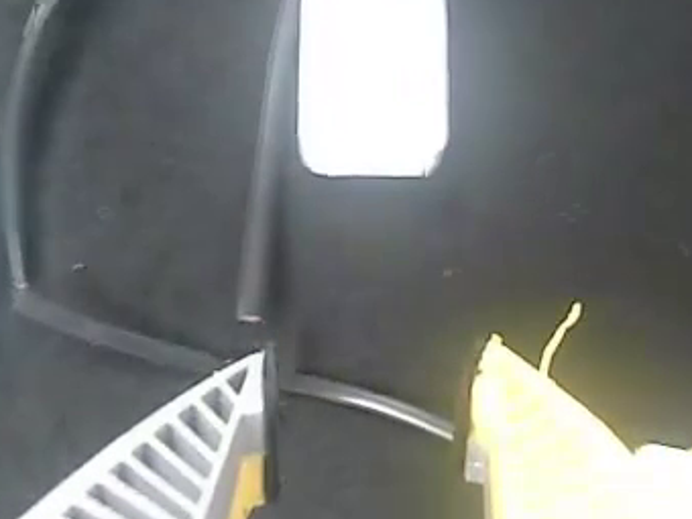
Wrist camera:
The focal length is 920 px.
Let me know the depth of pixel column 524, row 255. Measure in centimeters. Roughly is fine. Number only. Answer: 22
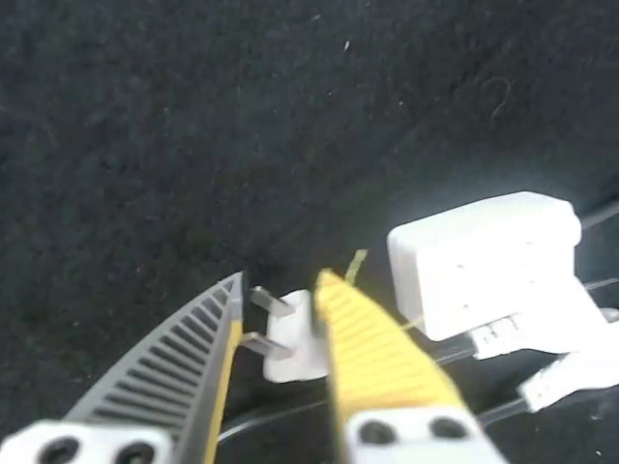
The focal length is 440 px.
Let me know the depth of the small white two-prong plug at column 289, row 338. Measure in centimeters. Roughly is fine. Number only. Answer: 12
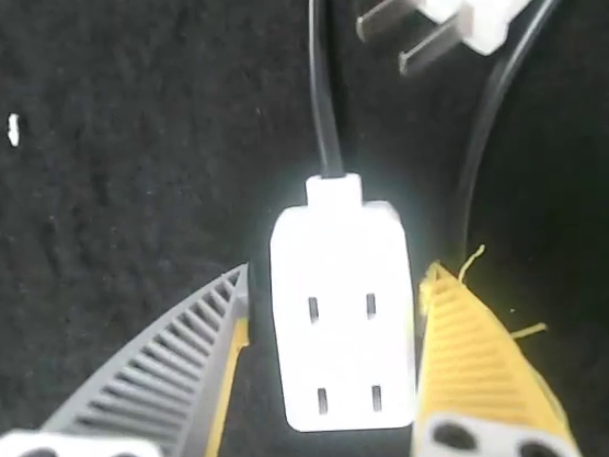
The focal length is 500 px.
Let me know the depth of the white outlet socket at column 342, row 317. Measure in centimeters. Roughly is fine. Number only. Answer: 10
